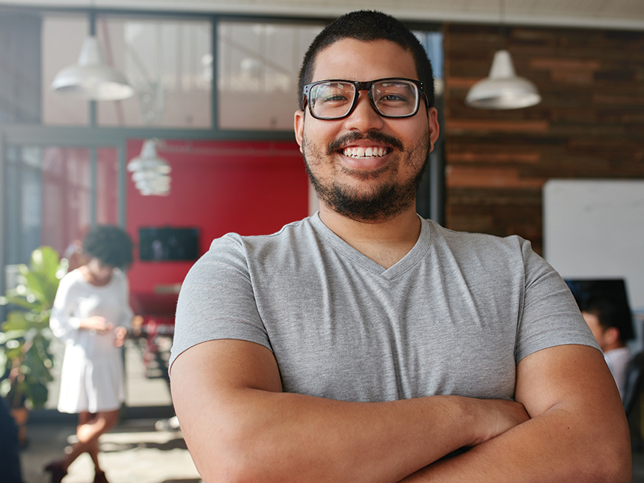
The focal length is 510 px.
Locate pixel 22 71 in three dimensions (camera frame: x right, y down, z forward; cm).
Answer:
(-260, -148, 446)

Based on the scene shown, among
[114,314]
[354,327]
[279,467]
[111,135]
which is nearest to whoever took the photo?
[279,467]

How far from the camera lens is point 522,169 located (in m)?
4.66

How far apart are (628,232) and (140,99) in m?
4.54

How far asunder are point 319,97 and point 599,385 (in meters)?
0.78

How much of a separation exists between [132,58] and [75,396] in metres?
2.91

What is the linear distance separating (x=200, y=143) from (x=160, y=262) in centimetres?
137

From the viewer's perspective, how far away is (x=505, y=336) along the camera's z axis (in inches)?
39.5

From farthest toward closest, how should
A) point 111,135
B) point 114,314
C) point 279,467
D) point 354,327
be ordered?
1. point 111,135
2. point 114,314
3. point 354,327
4. point 279,467

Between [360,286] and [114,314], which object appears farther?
[114,314]

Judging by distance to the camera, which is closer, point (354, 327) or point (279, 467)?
point (279, 467)

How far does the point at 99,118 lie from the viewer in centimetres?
448

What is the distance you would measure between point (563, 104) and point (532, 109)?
0.99 ft

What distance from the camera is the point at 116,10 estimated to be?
4.45 meters

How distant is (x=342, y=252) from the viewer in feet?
3.52

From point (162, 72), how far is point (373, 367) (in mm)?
4353

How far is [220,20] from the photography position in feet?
15.0

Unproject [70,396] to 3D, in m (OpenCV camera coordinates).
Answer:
(-1.57, 0.97, 3.21)

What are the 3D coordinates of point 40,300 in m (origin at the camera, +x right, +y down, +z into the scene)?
(-2.19, 0.46, 3.99)

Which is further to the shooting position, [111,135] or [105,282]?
[111,135]

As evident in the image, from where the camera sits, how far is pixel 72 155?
14.7 feet

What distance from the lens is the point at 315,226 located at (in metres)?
1.13

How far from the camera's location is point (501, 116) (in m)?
4.63
